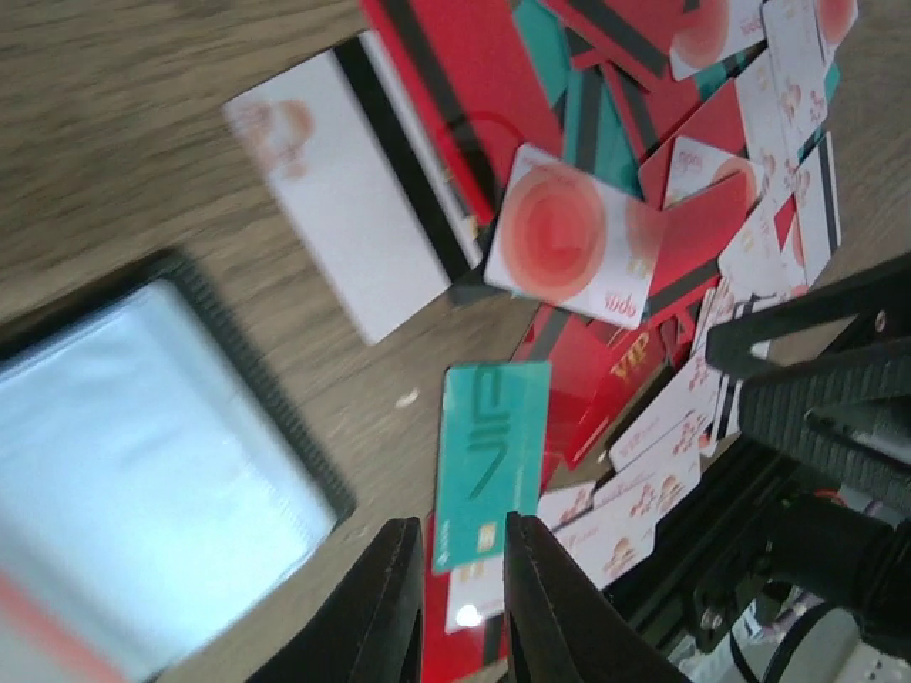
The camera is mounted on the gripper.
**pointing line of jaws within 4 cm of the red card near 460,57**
nope

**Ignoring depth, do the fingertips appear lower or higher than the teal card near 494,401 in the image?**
lower

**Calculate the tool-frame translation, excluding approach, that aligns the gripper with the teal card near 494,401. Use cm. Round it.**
right 1 / down 5

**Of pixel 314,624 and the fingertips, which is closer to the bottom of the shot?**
pixel 314,624

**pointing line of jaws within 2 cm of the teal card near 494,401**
nope

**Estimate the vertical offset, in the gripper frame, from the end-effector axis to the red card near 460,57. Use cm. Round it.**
up 8

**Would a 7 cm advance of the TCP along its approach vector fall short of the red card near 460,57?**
yep

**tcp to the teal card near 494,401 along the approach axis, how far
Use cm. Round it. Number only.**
13

